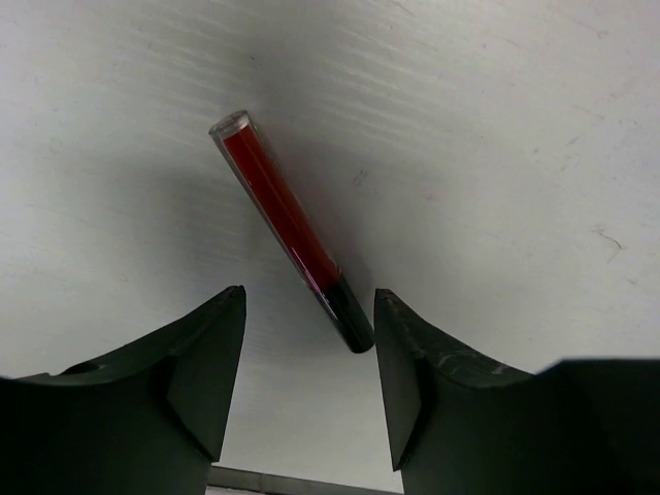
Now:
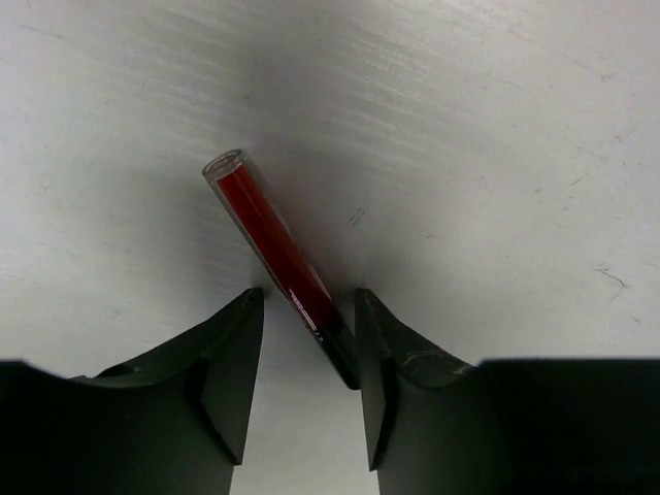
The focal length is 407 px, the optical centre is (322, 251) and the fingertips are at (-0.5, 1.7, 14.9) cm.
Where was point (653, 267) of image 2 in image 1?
[648, 228]
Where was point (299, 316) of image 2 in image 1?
[302, 277]
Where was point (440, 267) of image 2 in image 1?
[441, 230]
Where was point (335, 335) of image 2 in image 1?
[343, 305]
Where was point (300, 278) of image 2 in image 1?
[304, 240]
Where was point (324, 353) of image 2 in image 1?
[328, 317]
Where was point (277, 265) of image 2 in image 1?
[281, 225]
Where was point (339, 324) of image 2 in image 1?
[344, 291]
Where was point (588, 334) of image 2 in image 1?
[585, 297]
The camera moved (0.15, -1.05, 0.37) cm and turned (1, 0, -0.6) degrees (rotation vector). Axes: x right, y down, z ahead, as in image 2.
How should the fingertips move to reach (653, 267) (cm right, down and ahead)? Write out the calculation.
Match in image 1: (648, 228)
Lens distortion: small
With the camera's turn undone = (648, 228) rotated by (-1, 0, 0.6) degrees = (648, 239)
Shift in y = 239 - 267 = -28 px
Pixels from centre = 239 - 251 = -12 px
Depth = (focal length * move down - pixels from centre * move ahead) / shift = (407 * (-1.05) - (-12) * 0.37) / (-28) = (-427.35 - (-4.44)) / (-28) = -422.91 / (-28) = 15.1 cm
Right of the camera ~ 12.5 cm
Down from the camera ~ 0.6 cm
From the fingertips = (right, down, depth) - fingertips = (12.5, 0.6, 15.1) - (-0.5, 1.7, 14.9) = (13.0, -1.1, 0.2) cm
If I closed now, would that point be between the fingertips? no
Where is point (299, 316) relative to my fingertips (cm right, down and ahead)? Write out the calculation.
Match in image 1: (302, 277)
Lens distortion: small
With the camera's turn undone = (302, 277) rotated by (-1, 0, 0.6) degrees = (302, 284)
Shift in y = 284 - 316 = -32 px
Pixels from centre = 284 - 251 = 33 px
Depth = (focal length * move down - pixels from centre * move ahead) / shift = (407 * (-1.05) - 33 * 0.37) / (-32) = (-427.35 - 12.21) / (-32) = -439.56 / (-32) = 13.7 cm
Right of the camera = (x - centre x) * depth / focal length = (299 - 322) * 13.7 / 407 = -0.8 cm
Down from the camera = (y - centre y) * depth / focal length = (316 - 251) * 13.7 / 407 = 2.2 cm
From the fingertips = (right, down, depth) - fingertips = (-0.8, 2.2, 13.7) - (-0.5, 1.7, 14.9) = (-0.3, 0.5, -1.2) cm
If I closed now, would that point be between the fingertips? yes
